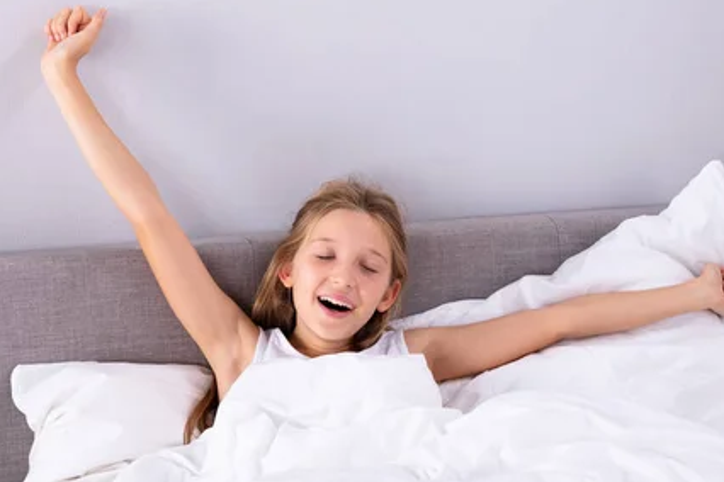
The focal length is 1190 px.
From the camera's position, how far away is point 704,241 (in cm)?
219

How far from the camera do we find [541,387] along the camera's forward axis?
1.99 m

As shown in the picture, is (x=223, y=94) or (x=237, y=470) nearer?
(x=237, y=470)

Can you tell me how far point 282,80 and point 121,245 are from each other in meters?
0.40

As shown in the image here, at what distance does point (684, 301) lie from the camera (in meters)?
2.09

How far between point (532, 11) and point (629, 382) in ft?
2.37

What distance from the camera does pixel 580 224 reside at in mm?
2242

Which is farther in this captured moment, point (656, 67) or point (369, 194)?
point (656, 67)

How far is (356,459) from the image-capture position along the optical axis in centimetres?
167

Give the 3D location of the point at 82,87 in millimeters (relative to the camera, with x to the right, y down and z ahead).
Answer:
(-440, -242, 1874)

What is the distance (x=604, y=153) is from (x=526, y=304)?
1.34 ft

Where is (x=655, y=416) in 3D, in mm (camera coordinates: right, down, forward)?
(427, 256, 1737)

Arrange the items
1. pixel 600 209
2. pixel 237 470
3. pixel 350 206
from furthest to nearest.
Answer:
1. pixel 600 209
2. pixel 350 206
3. pixel 237 470

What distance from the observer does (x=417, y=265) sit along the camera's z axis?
6.94ft

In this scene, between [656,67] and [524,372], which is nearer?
[524,372]

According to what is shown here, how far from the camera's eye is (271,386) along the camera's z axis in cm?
181

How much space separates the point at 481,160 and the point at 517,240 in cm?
17

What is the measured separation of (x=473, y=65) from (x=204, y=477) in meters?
0.95

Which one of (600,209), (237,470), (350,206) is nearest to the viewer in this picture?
(237,470)

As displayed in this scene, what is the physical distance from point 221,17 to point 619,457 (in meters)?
0.97

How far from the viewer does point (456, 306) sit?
6.96 ft

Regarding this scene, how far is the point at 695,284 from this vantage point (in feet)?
6.91

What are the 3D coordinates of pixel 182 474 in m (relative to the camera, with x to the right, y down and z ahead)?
(-0.25, 0.33, 1.69)
